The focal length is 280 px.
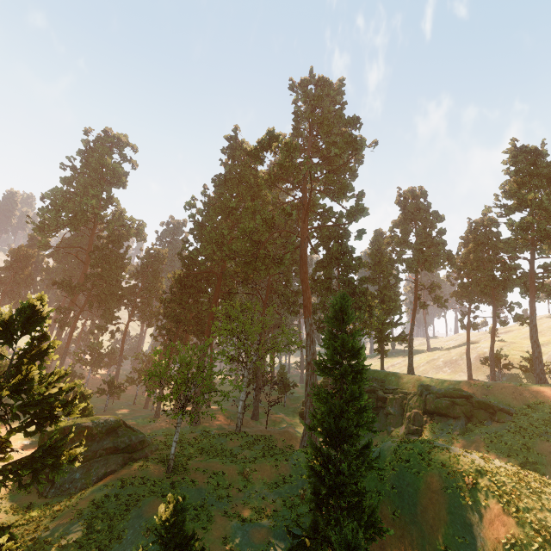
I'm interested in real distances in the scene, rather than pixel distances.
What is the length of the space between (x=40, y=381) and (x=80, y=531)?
1045cm

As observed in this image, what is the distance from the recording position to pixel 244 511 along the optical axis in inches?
781

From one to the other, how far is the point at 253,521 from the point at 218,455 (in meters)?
10.1

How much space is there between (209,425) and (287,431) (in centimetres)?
1026

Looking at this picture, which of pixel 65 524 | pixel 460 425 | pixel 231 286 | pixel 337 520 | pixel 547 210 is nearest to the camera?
pixel 337 520

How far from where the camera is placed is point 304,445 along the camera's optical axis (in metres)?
28.1

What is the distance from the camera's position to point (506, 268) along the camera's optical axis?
37.2m

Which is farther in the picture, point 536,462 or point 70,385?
point 536,462

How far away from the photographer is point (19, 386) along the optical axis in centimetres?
1180

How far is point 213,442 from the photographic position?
99.8 feet

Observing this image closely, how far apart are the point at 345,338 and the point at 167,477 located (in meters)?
17.5

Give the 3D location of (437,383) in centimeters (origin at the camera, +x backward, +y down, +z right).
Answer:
(-3409, 1337, 2008)

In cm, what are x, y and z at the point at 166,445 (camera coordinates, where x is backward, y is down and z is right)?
(-2938, 1813, -1161)

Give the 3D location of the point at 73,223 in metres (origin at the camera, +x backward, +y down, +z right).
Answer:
(-52.50, -9.93, -38.47)

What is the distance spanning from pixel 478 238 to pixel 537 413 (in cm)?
2442

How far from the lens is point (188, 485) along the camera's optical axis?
20594 mm

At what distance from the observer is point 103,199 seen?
56.5 metres

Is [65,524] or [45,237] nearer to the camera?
[65,524]

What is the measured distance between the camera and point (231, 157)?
138 feet

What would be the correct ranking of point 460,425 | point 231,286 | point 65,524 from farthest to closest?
point 231,286, point 460,425, point 65,524

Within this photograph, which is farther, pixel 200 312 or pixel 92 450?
pixel 200 312

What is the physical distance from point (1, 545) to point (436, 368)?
60297mm

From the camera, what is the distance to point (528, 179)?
34.4m
